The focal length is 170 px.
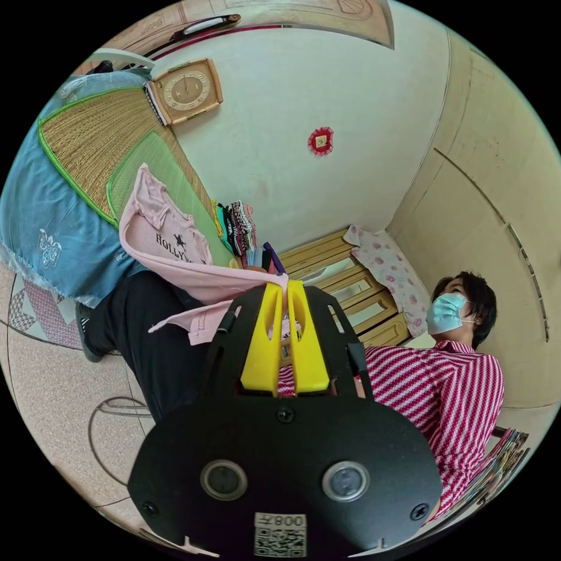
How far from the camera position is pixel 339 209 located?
6.529ft

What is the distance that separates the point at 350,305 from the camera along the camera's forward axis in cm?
196.2

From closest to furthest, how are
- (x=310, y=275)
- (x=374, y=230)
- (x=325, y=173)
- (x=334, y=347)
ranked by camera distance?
(x=334, y=347) < (x=325, y=173) < (x=310, y=275) < (x=374, y=230)

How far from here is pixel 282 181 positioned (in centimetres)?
137.7

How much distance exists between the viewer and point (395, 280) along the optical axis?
1.848 meters

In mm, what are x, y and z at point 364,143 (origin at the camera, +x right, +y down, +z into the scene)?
(778, -1311, 1184)

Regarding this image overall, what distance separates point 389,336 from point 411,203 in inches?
82.93

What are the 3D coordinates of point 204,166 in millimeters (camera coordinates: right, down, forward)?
(-547, -815, 991)

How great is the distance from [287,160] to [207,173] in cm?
63.9

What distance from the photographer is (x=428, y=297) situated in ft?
7.497

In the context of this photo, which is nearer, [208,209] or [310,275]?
[208,209]

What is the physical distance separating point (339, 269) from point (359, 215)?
2.924ft

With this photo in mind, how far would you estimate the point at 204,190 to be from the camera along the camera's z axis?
43.34 inches

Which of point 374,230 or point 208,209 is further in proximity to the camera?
point 374,230

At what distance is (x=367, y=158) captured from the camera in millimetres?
1364

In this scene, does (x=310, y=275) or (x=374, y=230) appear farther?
(x=374, y=230)

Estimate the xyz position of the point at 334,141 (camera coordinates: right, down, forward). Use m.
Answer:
(0.445, -1.192, 1.128)

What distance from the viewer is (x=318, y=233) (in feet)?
7.661

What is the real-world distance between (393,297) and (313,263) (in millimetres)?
1095

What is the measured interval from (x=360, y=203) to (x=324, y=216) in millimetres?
558

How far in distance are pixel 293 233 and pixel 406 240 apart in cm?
217.4

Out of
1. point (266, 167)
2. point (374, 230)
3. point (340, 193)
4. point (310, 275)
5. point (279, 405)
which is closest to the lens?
point (279, 405)

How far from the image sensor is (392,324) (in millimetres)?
1723
